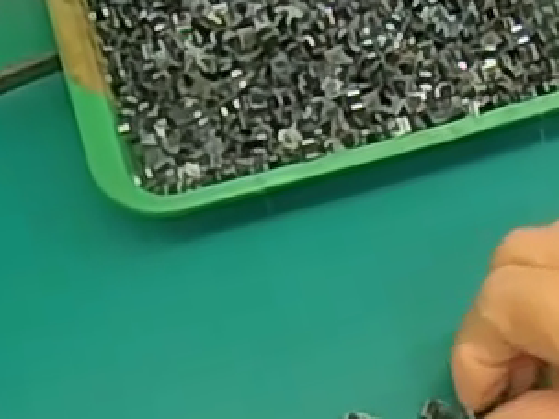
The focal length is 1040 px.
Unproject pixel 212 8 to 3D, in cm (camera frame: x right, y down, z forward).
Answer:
(-2.3, -6.9, 35.8)

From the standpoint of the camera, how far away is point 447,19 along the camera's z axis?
35.9cm

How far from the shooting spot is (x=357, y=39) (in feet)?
1.15

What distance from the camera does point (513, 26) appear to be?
35.7cm

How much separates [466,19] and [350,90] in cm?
5.2

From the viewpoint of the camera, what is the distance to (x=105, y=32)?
368mm

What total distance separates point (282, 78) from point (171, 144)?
42 mm

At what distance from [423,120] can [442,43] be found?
3.3 centimetres

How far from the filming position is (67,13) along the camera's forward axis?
0.36 meters

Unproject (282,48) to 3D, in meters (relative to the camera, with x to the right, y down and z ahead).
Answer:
(0.001, -0.054, 0.350)

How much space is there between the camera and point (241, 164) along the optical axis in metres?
0.34

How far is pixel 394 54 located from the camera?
1.149 ft

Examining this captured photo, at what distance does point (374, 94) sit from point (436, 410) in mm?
106

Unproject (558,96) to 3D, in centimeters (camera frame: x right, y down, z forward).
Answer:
(9.4, -3.8, 34.4)

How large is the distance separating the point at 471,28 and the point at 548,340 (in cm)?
14.4

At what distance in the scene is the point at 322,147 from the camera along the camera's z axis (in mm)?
337

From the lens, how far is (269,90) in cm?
34.5

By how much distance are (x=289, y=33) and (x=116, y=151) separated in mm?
70
